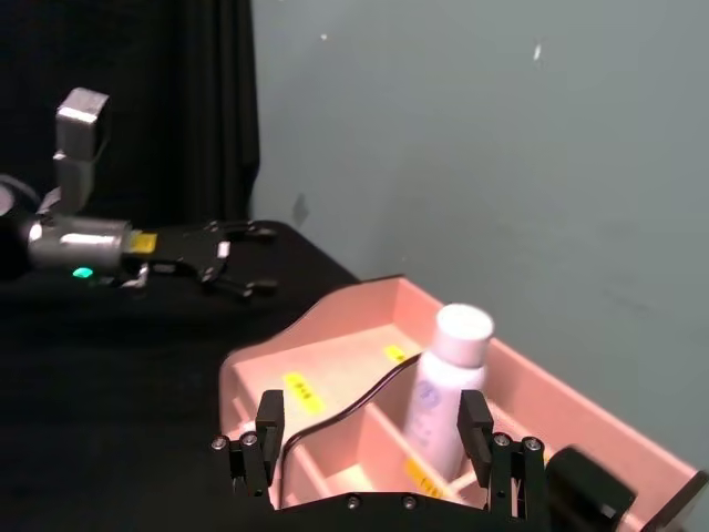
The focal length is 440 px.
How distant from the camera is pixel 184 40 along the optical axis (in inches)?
36.58

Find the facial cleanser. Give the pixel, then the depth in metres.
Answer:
(449, 392), 0.266 metres

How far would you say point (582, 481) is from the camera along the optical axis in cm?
21.7

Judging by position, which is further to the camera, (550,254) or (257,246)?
(257,246)

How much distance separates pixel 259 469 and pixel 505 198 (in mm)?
436

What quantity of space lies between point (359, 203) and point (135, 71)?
0.566 metres

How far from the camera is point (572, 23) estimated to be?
406mm

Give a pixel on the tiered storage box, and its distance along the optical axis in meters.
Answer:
(334,367), 0.385 meters

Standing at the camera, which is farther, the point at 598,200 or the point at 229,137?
the point at 229,137

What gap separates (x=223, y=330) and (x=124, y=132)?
0.597 meters

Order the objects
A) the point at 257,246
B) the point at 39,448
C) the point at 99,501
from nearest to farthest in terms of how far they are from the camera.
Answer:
the point at 99,501
the point at 39,448
the point at 257,246

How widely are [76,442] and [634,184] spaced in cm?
53.7

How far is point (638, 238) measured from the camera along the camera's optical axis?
1.246 feet

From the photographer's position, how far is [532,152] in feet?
1.495

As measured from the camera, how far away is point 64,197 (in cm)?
36.8

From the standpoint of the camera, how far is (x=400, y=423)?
34.3cm

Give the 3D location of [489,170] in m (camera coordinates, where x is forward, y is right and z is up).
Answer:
(0.504, 0.159, 0.111)

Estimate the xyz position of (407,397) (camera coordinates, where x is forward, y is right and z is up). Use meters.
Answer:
(0.336, 0.043, -0.101)

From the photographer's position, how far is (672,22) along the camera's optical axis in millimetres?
342
